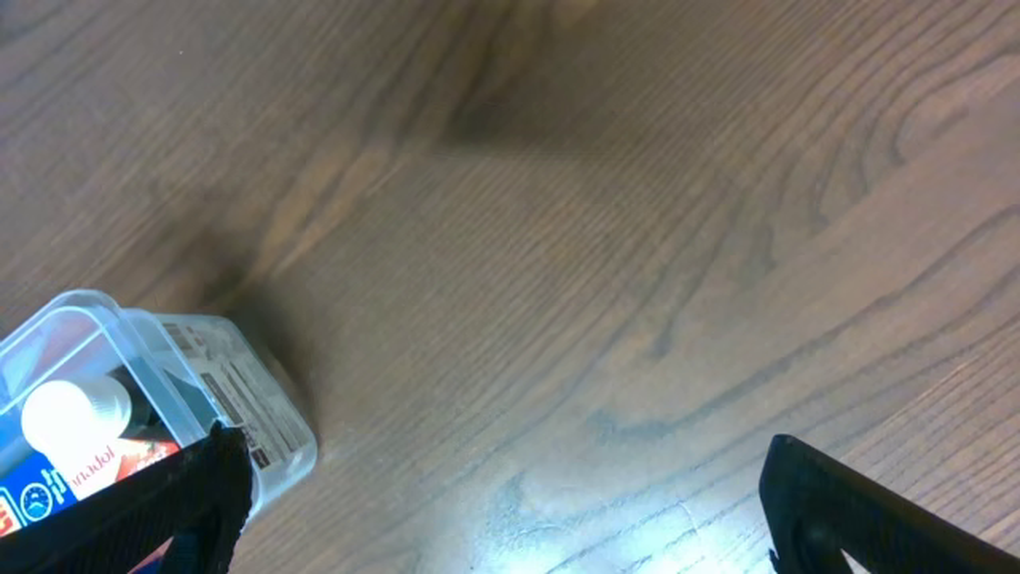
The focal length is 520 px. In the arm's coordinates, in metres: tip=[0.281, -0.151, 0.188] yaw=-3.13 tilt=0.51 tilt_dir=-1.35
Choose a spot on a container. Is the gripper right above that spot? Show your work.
Container: pixel (93, 356)
Going straight down, the gripper lands at: (548, 373)
Error right in the picture ≈ -0.208 m
Error up in the picture ≈ 0.011 m
Picture right, in the arm's axes = (cos(yaw), sin(yaw)) = (cos(-3.13), sin(-3.13)) = (-1.000, -0.012)
Picture up, in the arm's axes = (-sin(yaw), cos(yaw)) = (0.012, -1.000)
Move = error right * picture right + error up * picture up = -0.208 * (-1.000, -0.012) + 0.011 * (0.012, -1.000) = (0.208, -0.009) m
Goal = tip + move = (0.281, -0.151) + (0.208, -0.009) = (0.489, -0.160) m
Length of the move = sqrt(0.208^2 + (-0.009)^2) = 0.208 m
Lined up (within 0.02 m)? 0.208 >= 0.02, so no
